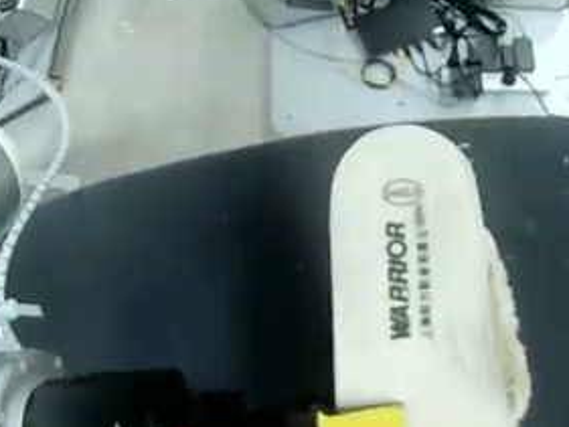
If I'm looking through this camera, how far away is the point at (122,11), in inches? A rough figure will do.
Depth: 58 in.
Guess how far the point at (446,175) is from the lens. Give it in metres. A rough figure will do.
Roughly 0.18 m.
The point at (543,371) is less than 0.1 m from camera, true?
no
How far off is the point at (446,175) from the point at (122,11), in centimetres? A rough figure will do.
Straight line: 167 cm.
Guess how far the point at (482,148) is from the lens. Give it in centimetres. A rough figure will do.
The point at (482,148) sits about 32 cm away.
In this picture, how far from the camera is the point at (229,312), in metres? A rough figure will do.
0.38 m.
